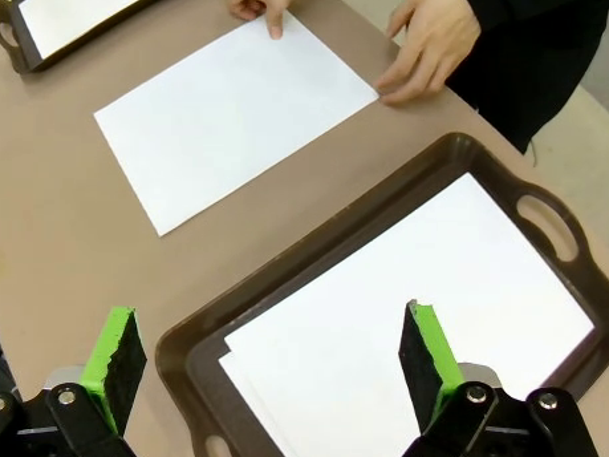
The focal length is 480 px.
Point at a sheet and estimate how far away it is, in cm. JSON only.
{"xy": [197, 130], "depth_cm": 55.8}
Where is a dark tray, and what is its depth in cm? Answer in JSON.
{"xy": [211, 408], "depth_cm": 40.1}
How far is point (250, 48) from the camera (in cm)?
61.0
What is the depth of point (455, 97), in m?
0.530
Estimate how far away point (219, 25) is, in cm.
64.2
